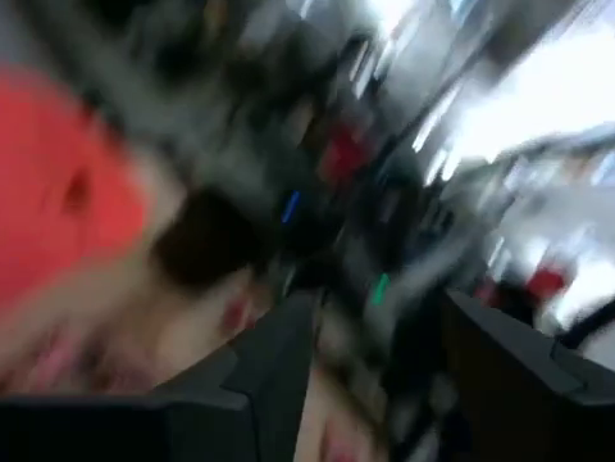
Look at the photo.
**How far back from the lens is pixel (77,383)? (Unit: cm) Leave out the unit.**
33

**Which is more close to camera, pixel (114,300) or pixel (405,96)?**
pixel (114,300)

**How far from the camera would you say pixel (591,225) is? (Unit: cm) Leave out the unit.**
227

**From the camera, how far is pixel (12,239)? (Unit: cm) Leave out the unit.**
28

